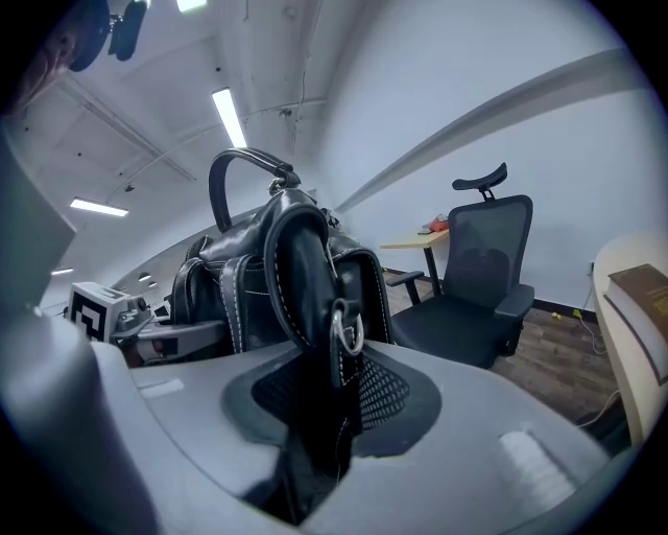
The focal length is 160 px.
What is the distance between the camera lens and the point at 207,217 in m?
2.89

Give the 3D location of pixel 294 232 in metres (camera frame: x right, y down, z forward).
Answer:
(-0.024, -0.019, 0.092)

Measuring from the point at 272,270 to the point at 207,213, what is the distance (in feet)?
13.53

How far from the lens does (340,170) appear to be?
245.6 cm

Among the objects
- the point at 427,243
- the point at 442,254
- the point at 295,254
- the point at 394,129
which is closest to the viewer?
the point at 295,254

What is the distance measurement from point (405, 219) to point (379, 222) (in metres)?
0.56

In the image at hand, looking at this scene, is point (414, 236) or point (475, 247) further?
point (414, 236)

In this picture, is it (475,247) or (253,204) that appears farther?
(253,204)

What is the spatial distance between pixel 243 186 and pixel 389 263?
11.234 feet

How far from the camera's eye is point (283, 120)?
2.23 meters

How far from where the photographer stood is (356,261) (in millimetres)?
115

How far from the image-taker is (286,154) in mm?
3133

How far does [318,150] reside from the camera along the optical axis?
2850 millimetres

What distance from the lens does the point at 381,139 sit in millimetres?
1395

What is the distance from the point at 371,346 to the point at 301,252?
0.07m

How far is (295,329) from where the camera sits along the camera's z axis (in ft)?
0.29

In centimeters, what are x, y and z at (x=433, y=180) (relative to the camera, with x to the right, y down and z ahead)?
(90.1, -76.7, 121.0)

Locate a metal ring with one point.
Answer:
[348,338]
